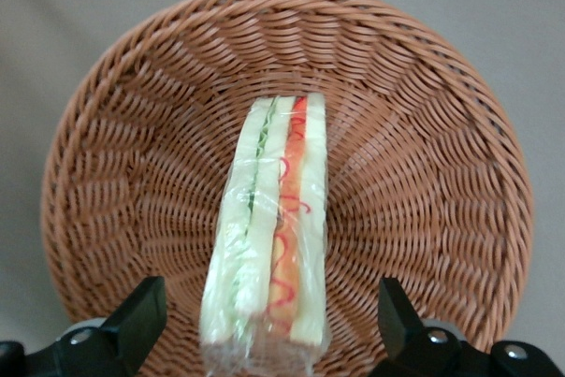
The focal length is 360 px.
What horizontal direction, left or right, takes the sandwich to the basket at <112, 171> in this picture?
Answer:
left
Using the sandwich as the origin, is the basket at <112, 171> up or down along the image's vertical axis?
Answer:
up
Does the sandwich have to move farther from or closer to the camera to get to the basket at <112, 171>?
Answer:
farther
